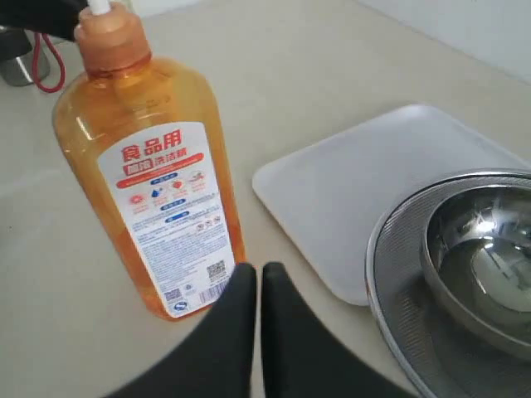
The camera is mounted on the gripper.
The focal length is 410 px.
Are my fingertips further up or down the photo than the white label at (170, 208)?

down

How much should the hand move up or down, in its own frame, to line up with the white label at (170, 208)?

0.035 m down

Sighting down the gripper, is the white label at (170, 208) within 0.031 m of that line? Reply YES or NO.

NO

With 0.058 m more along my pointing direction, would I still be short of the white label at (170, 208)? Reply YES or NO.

YES

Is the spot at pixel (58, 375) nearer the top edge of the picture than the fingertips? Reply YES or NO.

NO

